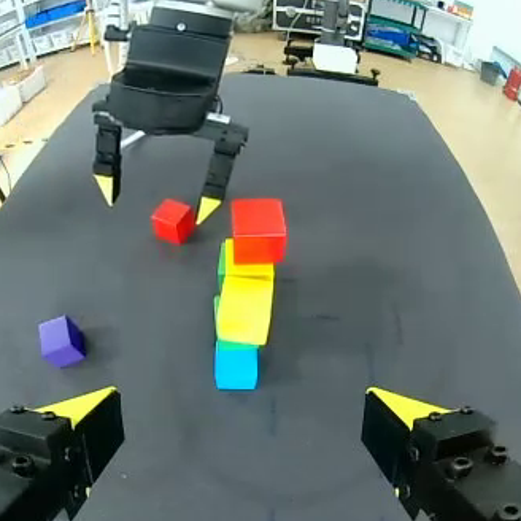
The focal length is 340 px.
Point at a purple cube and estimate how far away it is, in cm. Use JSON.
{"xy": [62, 343], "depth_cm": 23.3}
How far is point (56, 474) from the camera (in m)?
0.056
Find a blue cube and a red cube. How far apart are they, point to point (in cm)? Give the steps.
Blue cube: pixel (235, 362), depth ~ 23.4 cm
Red cube: pixel (261, 227), depth ~ 19.1 cm
Gap across the image ~ 9.1 cm
Depth gap = 23.4 - 19.1 = 4.3 cm
Straight-line distance = sqrt(gap across the image**2 + depth gap**2) = sqrt(9.1**2 + 4.3**2) = 10.1 cm
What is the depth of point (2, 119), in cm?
200.4
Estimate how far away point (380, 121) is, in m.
0.503
